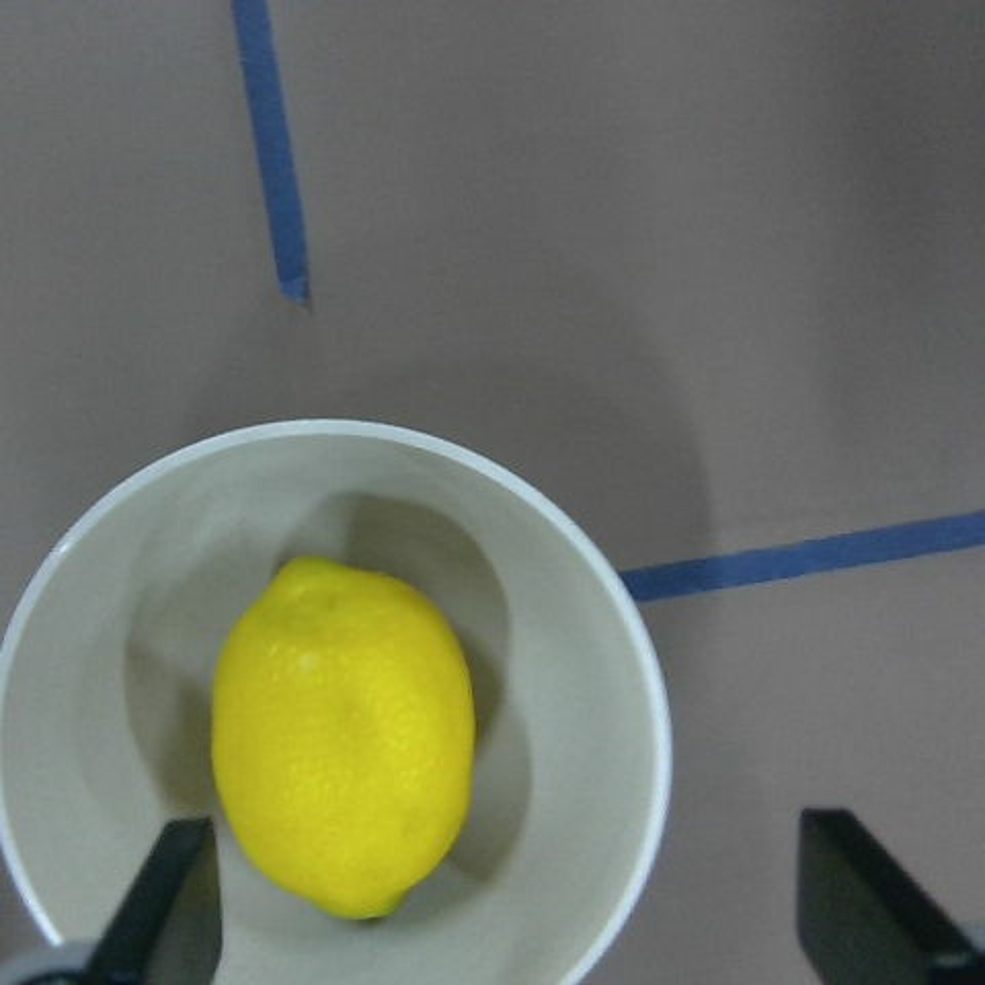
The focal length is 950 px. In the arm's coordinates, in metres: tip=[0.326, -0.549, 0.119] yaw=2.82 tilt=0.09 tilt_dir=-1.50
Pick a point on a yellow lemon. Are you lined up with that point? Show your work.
Yellow lemon: pixel (341, 692)
Going straight down, the gripper lands at: (488, 680)
Error right in the image ≈ -0.036 m
Error up in the image ≈ 0.008 m
Image right, in the arm's axes = (cos(yaw), sin(yaw)) = (cos(2.82), sin(2.82)) = (-0.949, 0.316)
Image up, in the arm's axes = (-sin(yaw), cos(yaw)) = (-0.316, -0.949)
Move = error right * image right + error up * image up = -0.036 * (-0.949, 0.316) + 0.008 * (-0.316, -0.949) = (0.032, -0.019) m
Target = tip + move = (0.326, -0.549) + (0.032, -0.019) = (0.358, -0.568) m
Distance to move = sqrt(0.032^2 + (-0.019)^2) = 0.037 m
Lined up (within 0.02 m)? 0.037 >= 0.02, so no
